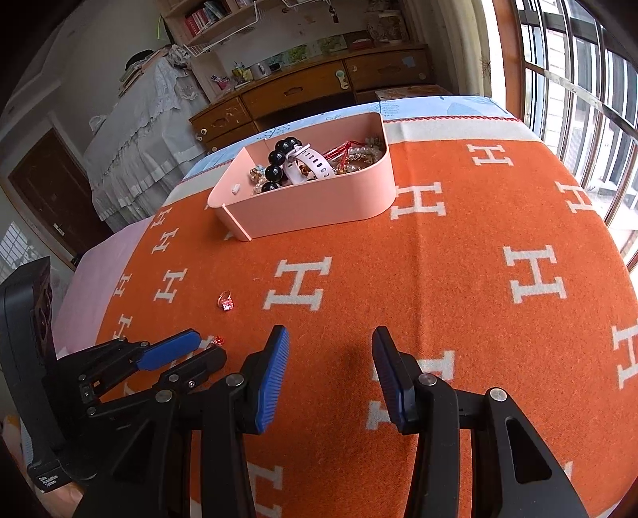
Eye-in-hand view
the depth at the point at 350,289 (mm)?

165

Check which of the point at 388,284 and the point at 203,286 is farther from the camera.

point at 203,286

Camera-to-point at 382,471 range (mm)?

95

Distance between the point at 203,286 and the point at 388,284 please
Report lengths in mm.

172

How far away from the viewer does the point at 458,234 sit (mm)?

160

